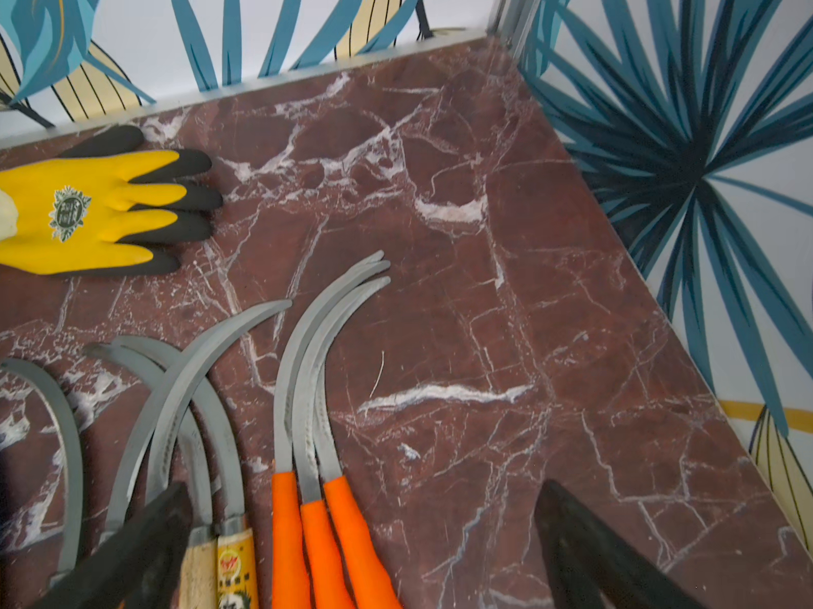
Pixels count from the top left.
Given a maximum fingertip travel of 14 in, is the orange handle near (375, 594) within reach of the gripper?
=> Yep.
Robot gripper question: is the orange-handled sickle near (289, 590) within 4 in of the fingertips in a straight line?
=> Nope.
